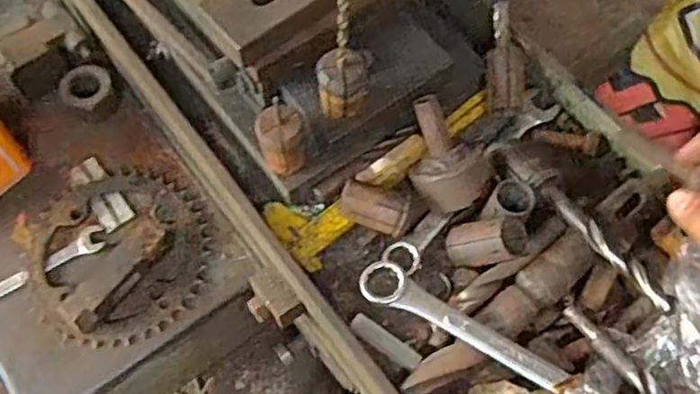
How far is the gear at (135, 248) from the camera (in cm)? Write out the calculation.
Opposite edges: (30, 251), (211, 251)
True size: about 15.5 cm
Size in pixels = 211 - 30 = 181 px
Focal length: about 670 px
Distance from the camera = focal length * true size / size in pixels = 670 * 15.5 / 181 = 57.4 cm
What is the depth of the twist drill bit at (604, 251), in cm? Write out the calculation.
Opposite edges: (543, 187), (672, 308)
True size: about 12.2 cm
Size in pixels = sqrt((672 - 543)^2 + (308 - 187)^2) = 177 px
Distance from the camera = focal length * true size / size in pixels = 670 * 12.2 / 177 = 46.2 cm
